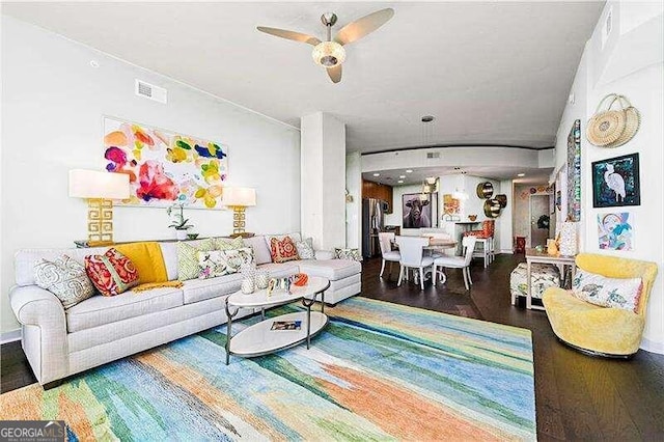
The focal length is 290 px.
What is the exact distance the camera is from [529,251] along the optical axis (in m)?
3.98

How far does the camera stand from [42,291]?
81.7 inches

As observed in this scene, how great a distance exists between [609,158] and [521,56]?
1368 mm

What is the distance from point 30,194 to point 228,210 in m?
2.07

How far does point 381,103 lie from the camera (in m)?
4.43

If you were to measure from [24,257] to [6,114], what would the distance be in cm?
130

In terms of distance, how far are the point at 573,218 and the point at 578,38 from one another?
1977 mm

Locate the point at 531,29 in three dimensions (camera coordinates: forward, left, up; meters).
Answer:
(2.69, -1.84, 1.77)

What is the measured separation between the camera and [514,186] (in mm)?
9891

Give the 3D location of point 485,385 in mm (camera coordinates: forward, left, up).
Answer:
(1984, -1042, -1120)

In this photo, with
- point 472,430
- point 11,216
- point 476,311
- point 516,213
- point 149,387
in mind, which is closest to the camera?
point 472,430

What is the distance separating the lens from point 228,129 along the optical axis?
437cm

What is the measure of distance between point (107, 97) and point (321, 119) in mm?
2797

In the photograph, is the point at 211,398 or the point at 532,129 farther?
the point at 532,129

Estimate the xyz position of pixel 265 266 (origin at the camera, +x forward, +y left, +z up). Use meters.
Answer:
(3.97, 0.91, -0.62)

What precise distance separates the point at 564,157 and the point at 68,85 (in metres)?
6.33

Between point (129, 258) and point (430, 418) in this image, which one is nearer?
point (430, 418)

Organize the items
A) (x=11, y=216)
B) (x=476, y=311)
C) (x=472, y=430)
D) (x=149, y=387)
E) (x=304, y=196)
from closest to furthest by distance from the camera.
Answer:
(x=472, y=430), (x=149, y=387), (x=11, y=216), (x=476, y=311), (x=304, y=196)

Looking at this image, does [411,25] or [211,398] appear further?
[411,25]

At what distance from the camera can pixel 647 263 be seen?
2393 mm

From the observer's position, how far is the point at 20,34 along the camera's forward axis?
2.62 meters

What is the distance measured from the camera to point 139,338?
2381 millimetres

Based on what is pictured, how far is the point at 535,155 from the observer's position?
7.17 meters
